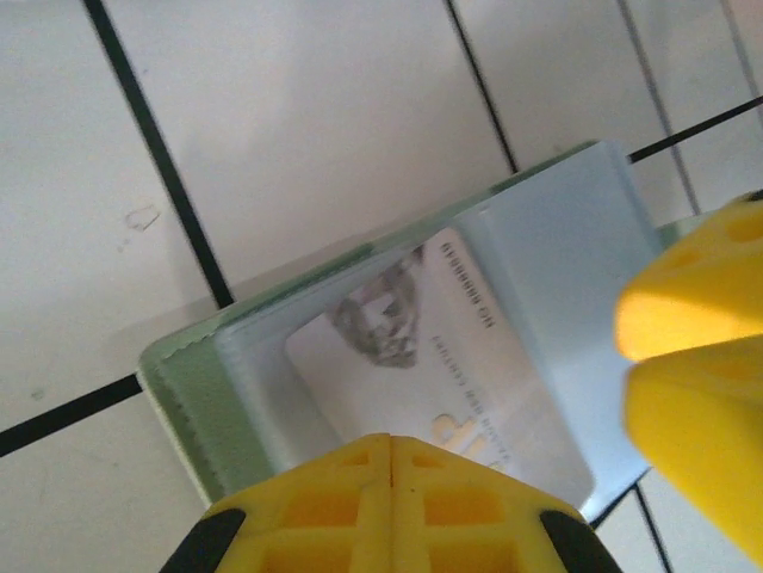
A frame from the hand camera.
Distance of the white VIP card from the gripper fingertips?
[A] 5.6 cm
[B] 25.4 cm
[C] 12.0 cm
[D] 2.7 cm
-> D
